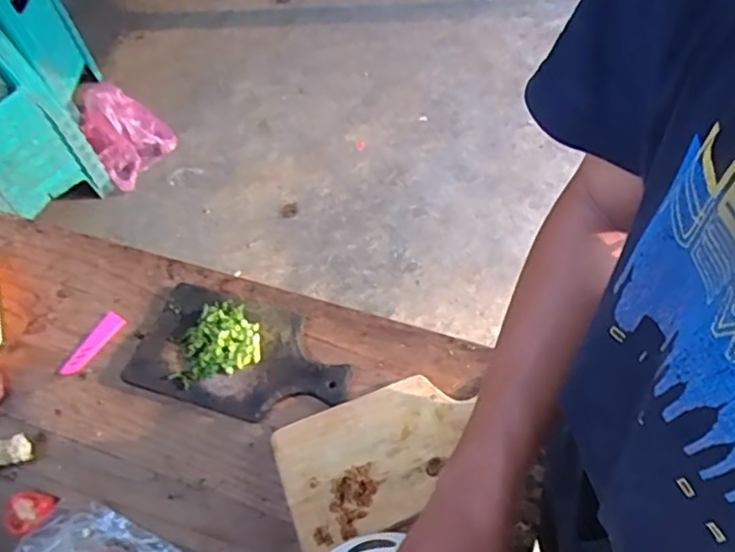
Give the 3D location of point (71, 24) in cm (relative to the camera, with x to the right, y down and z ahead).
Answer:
(-98.5, -84.2, 225.7)

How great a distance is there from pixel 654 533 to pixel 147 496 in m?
0.556

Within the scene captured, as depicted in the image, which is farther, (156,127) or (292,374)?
(156,127)

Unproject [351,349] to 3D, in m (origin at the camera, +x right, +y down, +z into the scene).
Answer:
(-0.016, 0.087, 0.754)

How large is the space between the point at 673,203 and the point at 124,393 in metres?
0.681

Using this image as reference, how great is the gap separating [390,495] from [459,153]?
1.470 metres

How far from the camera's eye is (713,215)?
0.724 ft

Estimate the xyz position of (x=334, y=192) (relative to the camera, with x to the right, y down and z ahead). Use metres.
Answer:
(-0.094, -0.247, 1.941)

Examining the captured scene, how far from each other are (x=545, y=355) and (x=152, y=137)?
1.955 metres

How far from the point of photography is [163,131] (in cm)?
216.3

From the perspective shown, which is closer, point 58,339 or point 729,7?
point 729,7

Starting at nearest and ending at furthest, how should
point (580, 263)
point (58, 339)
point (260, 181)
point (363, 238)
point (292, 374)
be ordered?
point (580, 263) → point (292, 374) → point (58, 339) → point (363, 238) → point (260, 181)

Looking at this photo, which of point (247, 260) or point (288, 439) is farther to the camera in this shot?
point (247, 260)

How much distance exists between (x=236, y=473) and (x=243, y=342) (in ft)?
0.499

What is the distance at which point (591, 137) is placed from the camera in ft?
1.126

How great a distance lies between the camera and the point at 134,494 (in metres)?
0.700

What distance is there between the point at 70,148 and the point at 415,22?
1318mm

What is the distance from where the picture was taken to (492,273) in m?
1.771

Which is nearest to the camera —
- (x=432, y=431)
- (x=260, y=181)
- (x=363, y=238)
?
(x=432, y=431)

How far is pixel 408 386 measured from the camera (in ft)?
2.318

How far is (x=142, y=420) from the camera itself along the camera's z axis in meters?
0.745

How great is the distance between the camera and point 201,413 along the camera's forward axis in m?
0.736

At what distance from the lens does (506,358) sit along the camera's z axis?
0.431 meters
